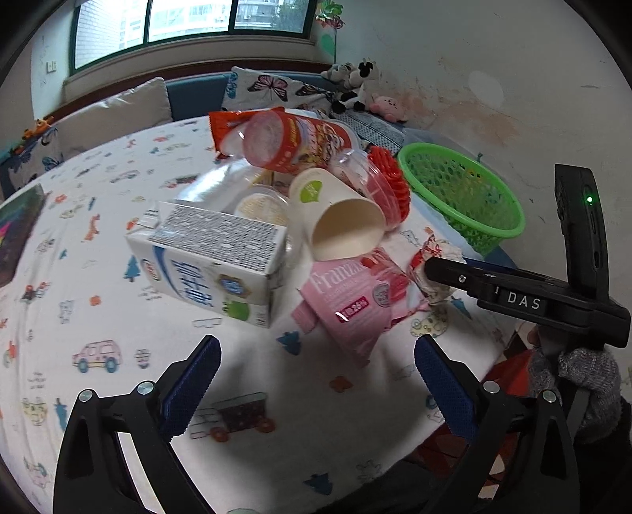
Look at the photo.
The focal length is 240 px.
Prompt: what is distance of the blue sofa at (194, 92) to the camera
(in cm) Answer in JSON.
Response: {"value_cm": 86.0}

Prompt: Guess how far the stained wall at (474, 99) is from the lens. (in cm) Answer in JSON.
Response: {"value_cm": 70.4}

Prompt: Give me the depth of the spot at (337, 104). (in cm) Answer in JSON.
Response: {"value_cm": 115.9}

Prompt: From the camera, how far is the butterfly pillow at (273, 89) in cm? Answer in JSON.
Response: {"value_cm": 96.5}

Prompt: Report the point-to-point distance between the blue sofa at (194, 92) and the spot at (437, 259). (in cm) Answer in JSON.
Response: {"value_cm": 130.8}

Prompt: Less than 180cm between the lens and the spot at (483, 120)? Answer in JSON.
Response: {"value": true}

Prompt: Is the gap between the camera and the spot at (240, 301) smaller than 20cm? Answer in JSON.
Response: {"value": true}

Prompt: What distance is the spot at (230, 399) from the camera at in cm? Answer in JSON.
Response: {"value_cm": 13.4}

